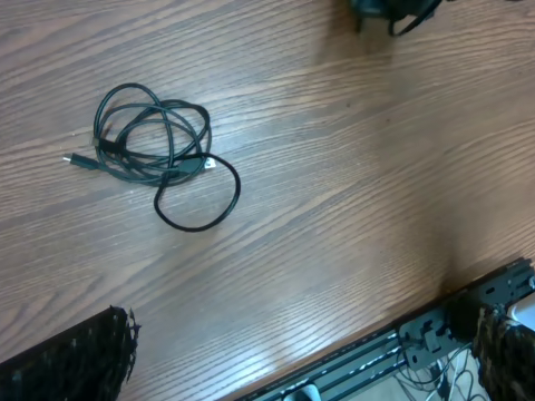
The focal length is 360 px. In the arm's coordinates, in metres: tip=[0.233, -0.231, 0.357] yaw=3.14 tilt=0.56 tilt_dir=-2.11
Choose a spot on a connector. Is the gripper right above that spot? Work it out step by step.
Connector: at (79, 160)
Where the gripper would land: (218, 232)
Offset right in the picture ≈ -0.151 m
Offset up in the picture ≈ 0.081 m
Picture right, in the arm's axes = (cos(yaw), sin(yaw)) = (cos(3.14), sin(3.14)) = (-1.000, 0.002)
Picture up, in the arm's axes = (-sin(yaw), cos(yaw)) = (-0.002, -1.000)
Move = offset right * picture right + offset up * picture up = -0.151 * (-1.000, 0.002) + 0.081 * (-0.002, -1.000) = (0.151, -0.081) m
Target = tip + move = (0.233, -0.231) + (0.151, -0.081) = (0.384, -0.312) m
Distance to move = sqrt(0.151^2 + (-0.081)^2) = 0.171 m
Lined up (within 0.02 m)? 0.171 >= 0.02, so no
